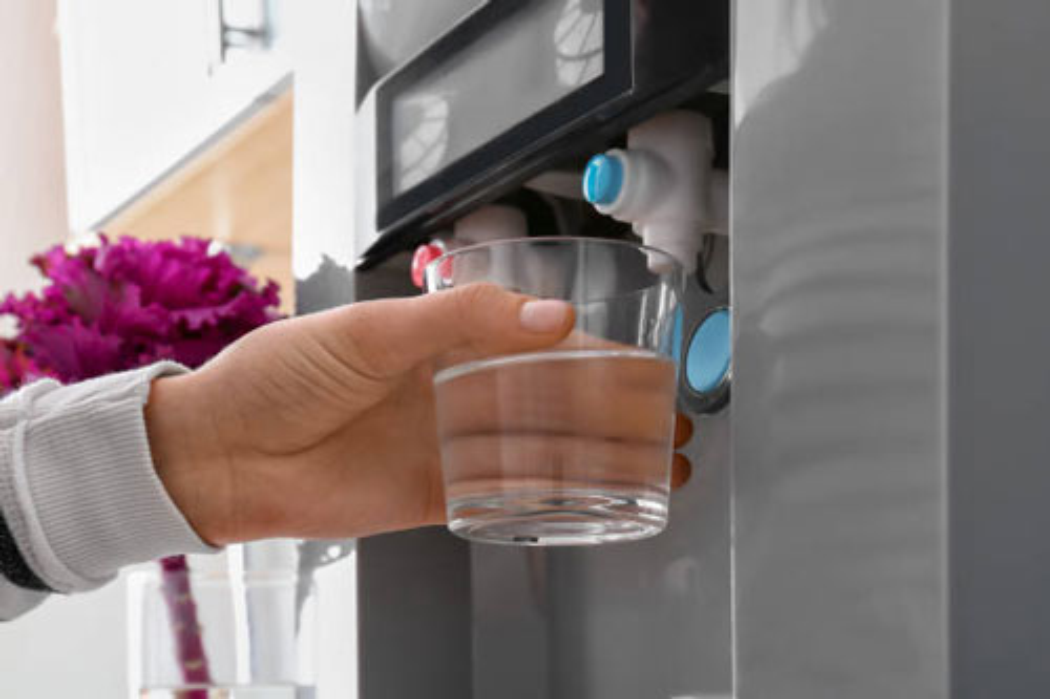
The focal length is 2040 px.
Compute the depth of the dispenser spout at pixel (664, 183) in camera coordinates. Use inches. 28.0 in.
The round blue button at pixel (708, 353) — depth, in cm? 73.2 cm.
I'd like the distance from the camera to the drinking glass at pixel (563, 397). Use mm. 672 mm.
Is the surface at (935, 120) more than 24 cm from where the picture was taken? Yes.
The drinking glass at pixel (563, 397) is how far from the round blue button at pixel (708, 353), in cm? 8.1 cm.
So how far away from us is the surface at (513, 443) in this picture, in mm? 675 mm.
